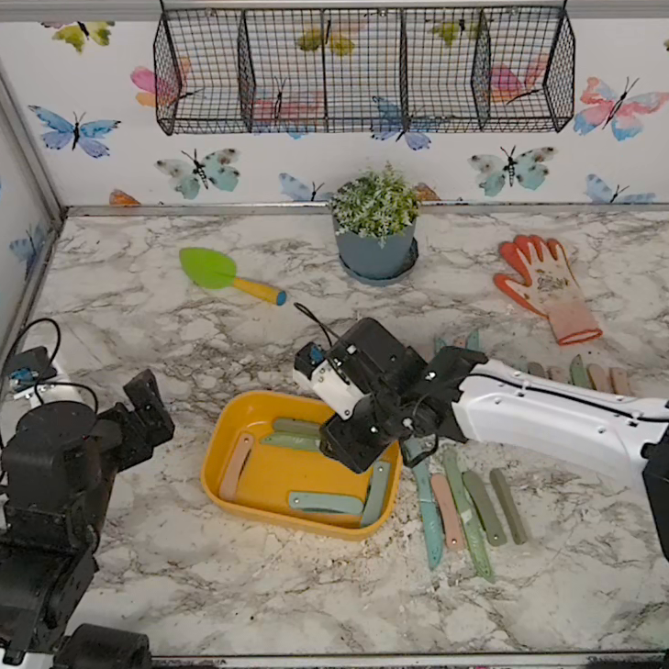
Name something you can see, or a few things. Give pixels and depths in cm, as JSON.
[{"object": "potted green plant", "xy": [375, 214], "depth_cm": 101.0}, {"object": "red white garden glove", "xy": [543, 276], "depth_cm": 111.3}, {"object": "green yellow toy trowel", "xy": [211, 269], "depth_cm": 115.9}]
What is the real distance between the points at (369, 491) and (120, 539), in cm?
31.9
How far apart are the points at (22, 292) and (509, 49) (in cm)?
88.3
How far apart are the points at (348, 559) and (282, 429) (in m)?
0.195
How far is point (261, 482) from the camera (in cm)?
92.0
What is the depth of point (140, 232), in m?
1.209
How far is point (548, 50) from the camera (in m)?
0.989
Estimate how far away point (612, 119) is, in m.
1.141
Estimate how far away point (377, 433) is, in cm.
74.1
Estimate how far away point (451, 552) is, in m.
0.862
